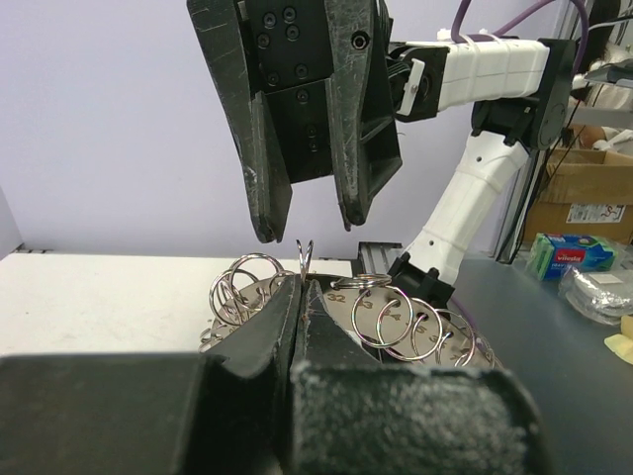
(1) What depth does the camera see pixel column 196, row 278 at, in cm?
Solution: 73.3 centimeters
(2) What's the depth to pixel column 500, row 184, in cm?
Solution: 48.2 centimeters
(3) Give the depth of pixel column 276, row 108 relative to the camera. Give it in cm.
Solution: 18.5 centimeters
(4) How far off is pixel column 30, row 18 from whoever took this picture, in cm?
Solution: 63.9 centimeters
